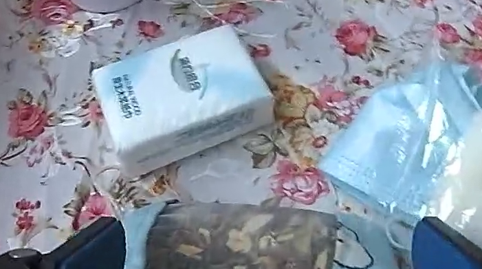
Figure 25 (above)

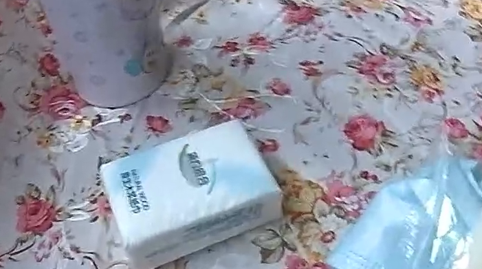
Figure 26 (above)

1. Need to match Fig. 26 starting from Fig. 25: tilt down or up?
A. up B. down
A
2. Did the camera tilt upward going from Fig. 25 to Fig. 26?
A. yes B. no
A
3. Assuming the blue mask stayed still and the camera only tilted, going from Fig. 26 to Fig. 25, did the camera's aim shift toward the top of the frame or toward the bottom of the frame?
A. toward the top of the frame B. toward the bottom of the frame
B
